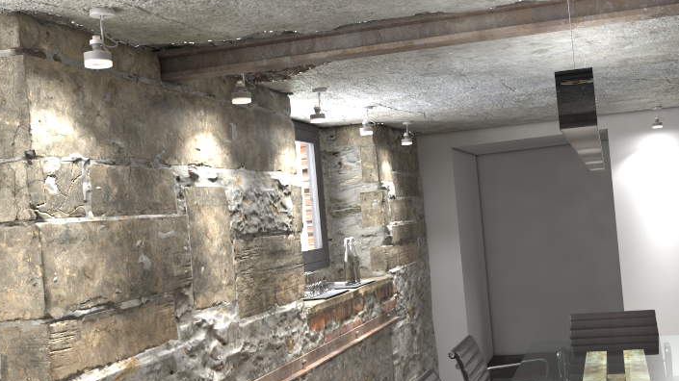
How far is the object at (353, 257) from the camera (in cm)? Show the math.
Endpoints: (350, 237), (354, 283)
Real span ≈ 29.1 cm
Span in pixels = √((354 - 350)² + (283 - 237)²) = 46 px
Focal length ≈ 850 px
Distance = focal length × real span / span in pixels = 850 × 29.1 / 46 = 537.7 cm
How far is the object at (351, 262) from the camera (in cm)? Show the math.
Endpoints: (351, 236), (353, 283)
Real span ≈ 29.0 cm
Span in pixels = √((353 - 351)² + (283 - 236)²) = 47 px
Distance = focal length × real span / span in pixels = 850 × 29.0 / 47 = 524.5 cm
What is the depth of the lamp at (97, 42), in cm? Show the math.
Endpoints: (100, 7), (97, 69)
Real span ≈ 18.0 cm
Span in pixels = √((100 - 97)² + (69 - 7)²) = 62 px
Distance = focal length × real span / span in pixels = 850 × 18.0 / 62 = 246.8 cm
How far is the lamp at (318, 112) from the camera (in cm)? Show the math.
Endpoints: (319, 87), (317, 124)
Real span ≈ 18.2 cm
Span in pixels = √((319 - 317)² + (124 - 87)²) = 37 px
Distance = focal length × real span / span in pixels = 850 × 18.2 / 37 = 418.1 cm
